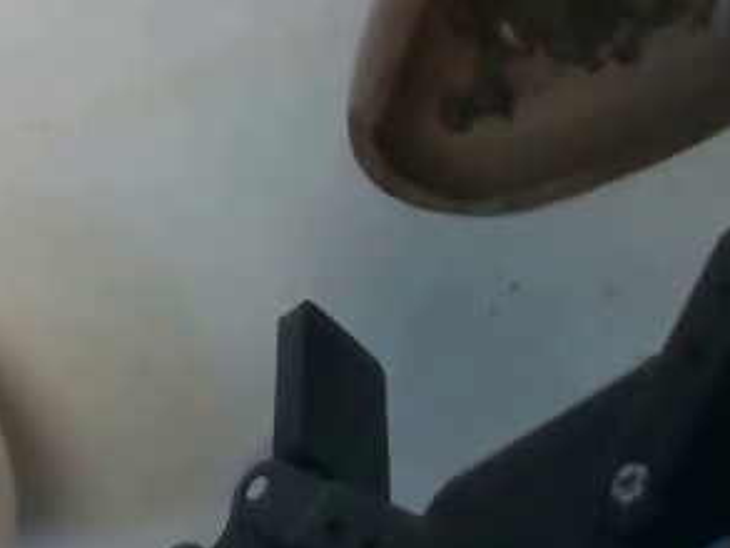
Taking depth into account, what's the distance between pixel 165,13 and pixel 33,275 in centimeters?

8.3

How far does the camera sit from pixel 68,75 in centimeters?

33.6

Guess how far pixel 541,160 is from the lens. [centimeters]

31.4

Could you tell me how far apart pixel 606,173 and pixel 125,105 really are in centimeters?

10.8

